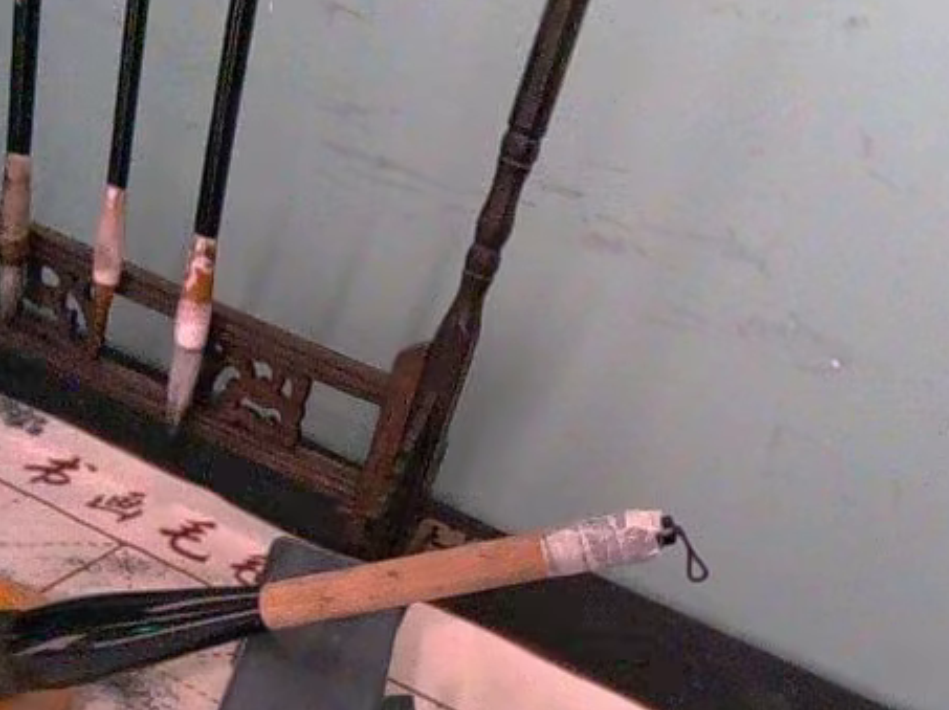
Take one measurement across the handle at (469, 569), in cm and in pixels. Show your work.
True span ≈ 11.4 cm
Endpoints: (260, 611), (664, 530)
Apparent span = √((664 - 260)² + (611 - 530)²) = 412 px
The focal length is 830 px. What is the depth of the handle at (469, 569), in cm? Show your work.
Depth = focal length × true span / apparent span = 830 × 11.4 / 412 = 23.0 cm
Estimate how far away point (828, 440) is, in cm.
39.9
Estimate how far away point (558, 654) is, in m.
0.380
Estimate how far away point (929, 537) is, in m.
0.402
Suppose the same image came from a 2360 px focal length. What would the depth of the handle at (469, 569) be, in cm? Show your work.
Depth = focal length × true span / apparent span = 2360 × 11.4 / 412 = 65.3 cm
